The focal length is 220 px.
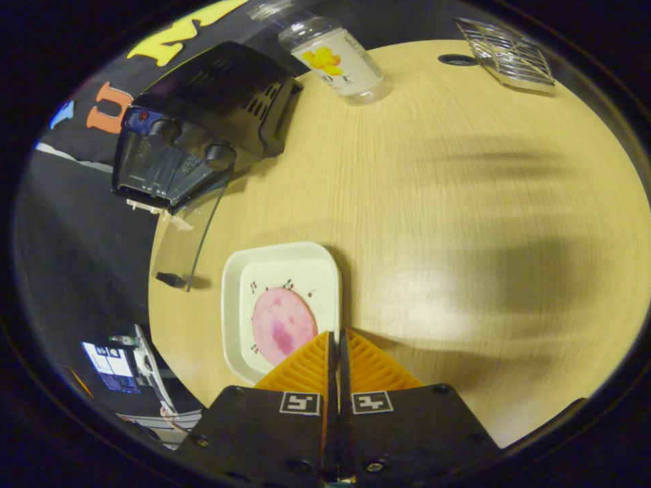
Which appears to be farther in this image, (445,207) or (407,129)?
(407,129)

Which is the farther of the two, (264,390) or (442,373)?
(442,373)

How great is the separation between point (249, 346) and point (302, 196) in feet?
0.608

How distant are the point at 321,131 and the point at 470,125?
160mm

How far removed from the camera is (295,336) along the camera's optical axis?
0.537 ft

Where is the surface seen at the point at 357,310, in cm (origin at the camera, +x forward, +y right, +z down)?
(14.8, 2.2, 5.4)

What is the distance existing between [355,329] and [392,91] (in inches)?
10.56

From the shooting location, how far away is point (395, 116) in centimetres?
16.6

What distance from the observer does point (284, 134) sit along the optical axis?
10.13 inches

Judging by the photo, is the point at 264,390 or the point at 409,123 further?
the point at 409,123

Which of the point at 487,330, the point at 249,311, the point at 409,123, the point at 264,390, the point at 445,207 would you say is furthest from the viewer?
the point at 249,311

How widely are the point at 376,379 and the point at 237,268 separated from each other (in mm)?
187

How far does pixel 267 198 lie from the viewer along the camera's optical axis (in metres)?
0.242

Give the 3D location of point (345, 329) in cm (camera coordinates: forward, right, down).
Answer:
(13.7, 1.3, 6.5)

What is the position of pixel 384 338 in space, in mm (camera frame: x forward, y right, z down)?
(131, 39, 73)

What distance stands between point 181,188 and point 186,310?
0.272 metres

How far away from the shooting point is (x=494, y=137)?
10.9cm

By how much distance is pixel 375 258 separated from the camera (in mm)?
150

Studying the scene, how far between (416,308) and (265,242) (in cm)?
16.5

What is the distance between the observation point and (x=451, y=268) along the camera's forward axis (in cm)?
11.7

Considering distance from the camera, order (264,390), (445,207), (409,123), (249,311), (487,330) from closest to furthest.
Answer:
(264,390)
(487,330)
(445,207)
(409,123)
(249,311)

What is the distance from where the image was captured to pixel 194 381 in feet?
0.990

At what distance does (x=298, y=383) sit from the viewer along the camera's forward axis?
8.2 cm
